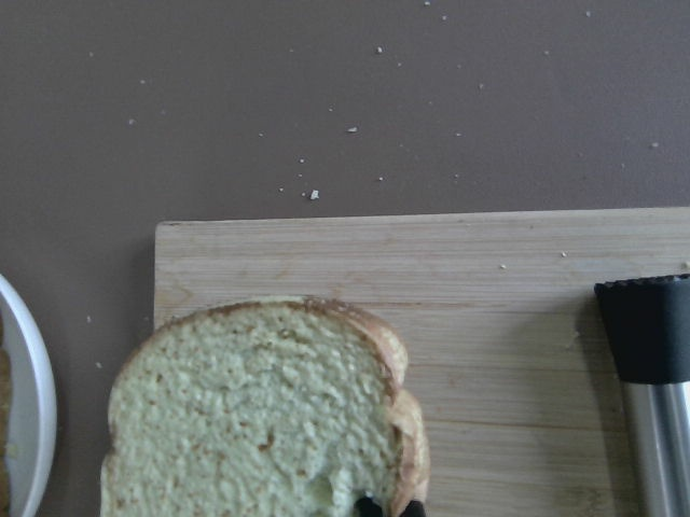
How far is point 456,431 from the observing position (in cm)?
20.9

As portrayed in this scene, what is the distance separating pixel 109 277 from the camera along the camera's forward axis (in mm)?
265

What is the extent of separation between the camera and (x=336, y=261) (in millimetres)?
223

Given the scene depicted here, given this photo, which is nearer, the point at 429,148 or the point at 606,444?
the point at 606,444

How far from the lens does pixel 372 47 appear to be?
0.246 meters

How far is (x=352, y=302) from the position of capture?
0.724ft

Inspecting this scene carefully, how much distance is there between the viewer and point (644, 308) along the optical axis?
171mm

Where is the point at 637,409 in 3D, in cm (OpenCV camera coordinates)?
(10.4, 5.5, 17.8)

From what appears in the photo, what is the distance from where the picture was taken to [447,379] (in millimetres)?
211

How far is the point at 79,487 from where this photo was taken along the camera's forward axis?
25.9cm

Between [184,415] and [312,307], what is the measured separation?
0.054 m

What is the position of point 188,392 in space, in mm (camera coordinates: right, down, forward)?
(-51, 44, 161)

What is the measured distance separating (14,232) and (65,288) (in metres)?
0.047

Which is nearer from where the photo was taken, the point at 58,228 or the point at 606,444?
the point at 606,444

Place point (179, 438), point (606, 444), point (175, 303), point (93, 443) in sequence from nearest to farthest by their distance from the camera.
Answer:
point (179, 438), point (606, 444), point (175, 303), point (93, 443)

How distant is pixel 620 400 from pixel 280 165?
0.601 ft

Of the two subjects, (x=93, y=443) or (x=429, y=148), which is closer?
(x=429, y=148)

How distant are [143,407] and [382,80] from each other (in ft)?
0.588

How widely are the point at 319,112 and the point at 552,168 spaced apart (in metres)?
0.114

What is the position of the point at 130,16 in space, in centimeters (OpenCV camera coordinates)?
(-11.9, -13.3, 27.5)

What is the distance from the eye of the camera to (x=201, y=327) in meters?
0.163

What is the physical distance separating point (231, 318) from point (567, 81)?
0.183 meters

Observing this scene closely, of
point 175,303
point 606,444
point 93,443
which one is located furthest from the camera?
point 93,443
